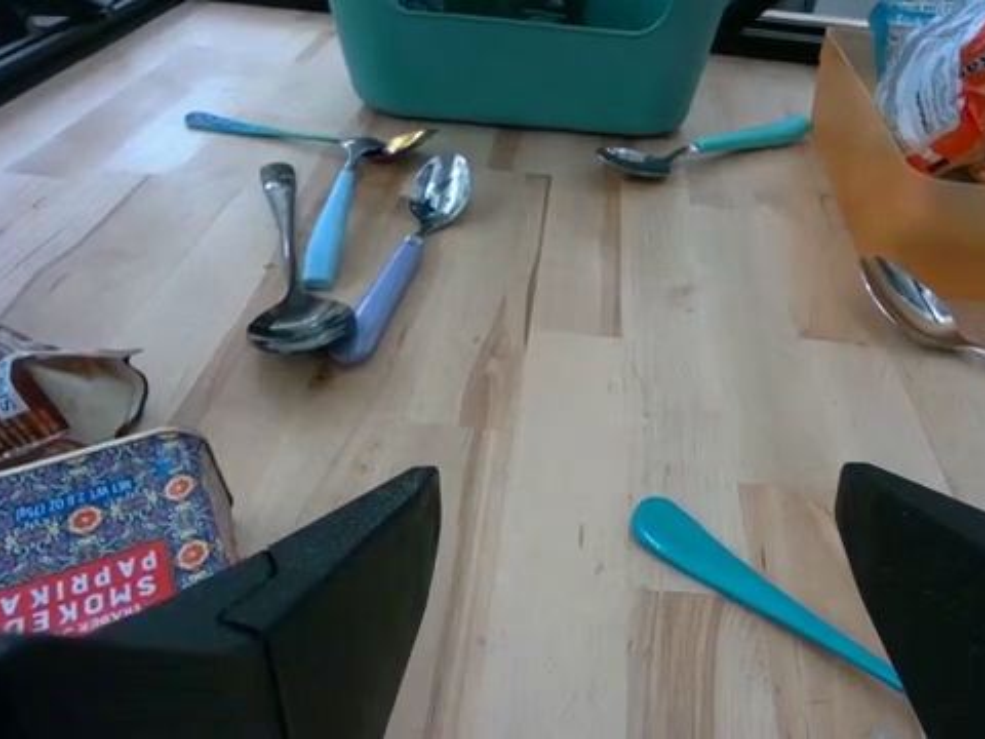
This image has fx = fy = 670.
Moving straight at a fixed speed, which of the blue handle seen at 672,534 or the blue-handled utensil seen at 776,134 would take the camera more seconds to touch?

The blue-handled utensil

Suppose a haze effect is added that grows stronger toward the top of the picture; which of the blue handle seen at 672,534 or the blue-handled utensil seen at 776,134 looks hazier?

The blue-handled utensil

